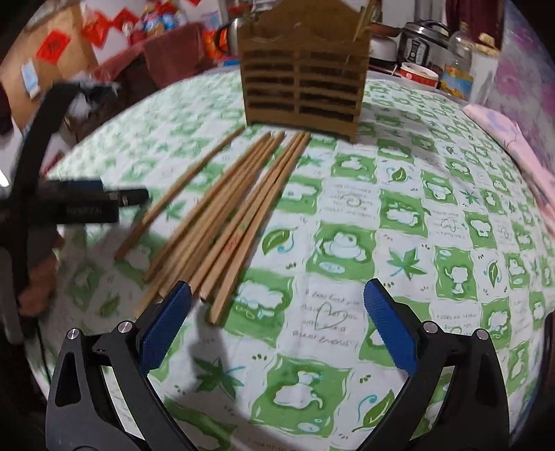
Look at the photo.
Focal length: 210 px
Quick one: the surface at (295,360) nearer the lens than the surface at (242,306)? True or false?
True
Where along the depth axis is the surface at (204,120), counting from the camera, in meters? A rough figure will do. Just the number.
0.28
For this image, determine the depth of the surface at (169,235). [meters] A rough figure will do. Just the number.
0.15
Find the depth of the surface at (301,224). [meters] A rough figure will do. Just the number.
0.15
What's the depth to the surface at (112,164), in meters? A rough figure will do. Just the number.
0.23
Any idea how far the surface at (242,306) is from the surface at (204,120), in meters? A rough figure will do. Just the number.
0.27
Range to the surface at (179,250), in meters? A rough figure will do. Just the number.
0.14
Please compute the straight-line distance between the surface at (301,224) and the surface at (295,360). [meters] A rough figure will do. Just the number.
0.09
